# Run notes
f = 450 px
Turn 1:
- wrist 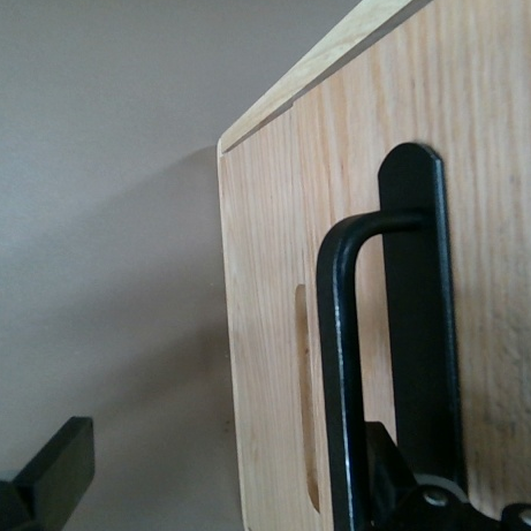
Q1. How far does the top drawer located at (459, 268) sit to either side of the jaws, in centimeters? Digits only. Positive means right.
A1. 7.2

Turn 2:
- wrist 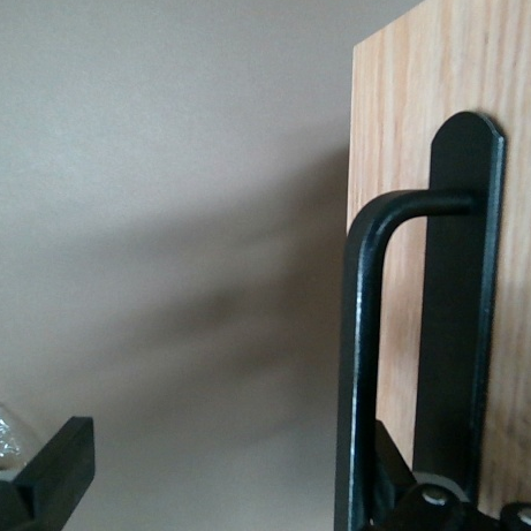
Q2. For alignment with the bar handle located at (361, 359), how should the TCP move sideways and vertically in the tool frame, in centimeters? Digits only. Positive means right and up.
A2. [4.0, 3.3]

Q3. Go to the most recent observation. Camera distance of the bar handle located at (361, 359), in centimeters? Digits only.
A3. 11.9

